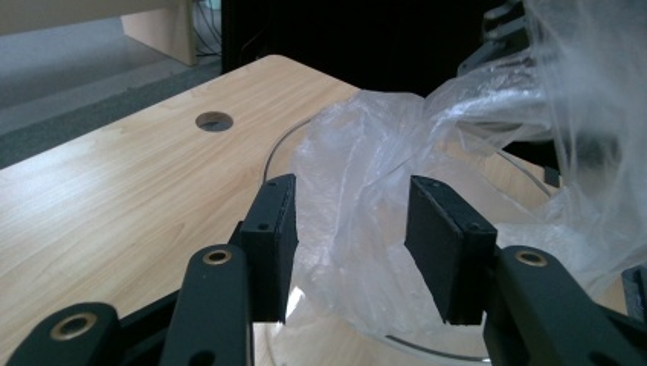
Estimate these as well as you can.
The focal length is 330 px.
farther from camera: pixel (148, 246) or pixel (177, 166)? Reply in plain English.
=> Pixel (177, 166), it's more distant.
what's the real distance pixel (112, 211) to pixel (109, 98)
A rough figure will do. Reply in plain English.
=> It comes to 1.5 meters.
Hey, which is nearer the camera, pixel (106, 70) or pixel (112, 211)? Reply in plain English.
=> Pixel (112, 211) is closest.
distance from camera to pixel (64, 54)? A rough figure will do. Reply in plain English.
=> 1.7 meters from the camera.
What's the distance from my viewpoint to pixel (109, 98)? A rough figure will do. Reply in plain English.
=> Depth: 1.5 meters.
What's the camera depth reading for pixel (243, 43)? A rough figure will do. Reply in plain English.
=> 1.5 meters, roughly.
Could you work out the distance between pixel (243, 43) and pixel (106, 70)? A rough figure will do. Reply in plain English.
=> roughly 0.8 meters
